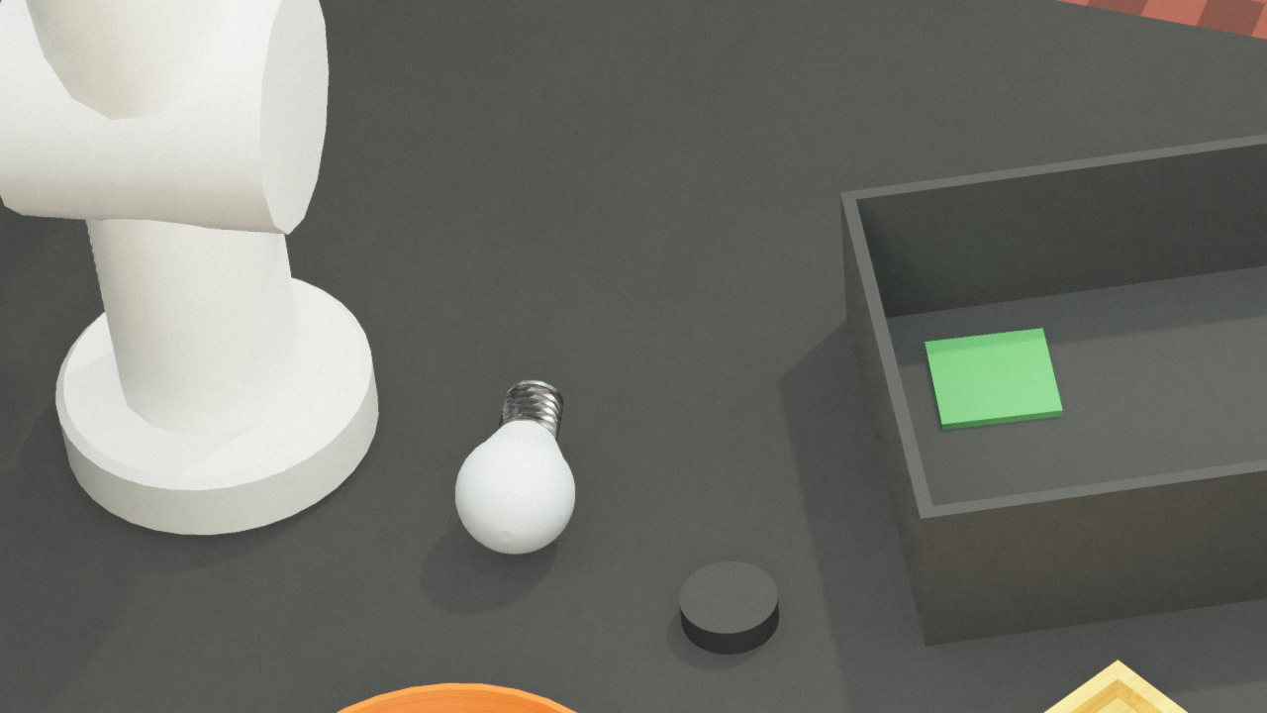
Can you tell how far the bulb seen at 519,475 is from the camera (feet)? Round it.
6 feet.

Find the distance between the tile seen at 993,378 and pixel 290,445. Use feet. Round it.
1 foot.

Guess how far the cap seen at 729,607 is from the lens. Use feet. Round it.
6 feet.

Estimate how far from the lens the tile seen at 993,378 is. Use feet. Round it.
6 feet.

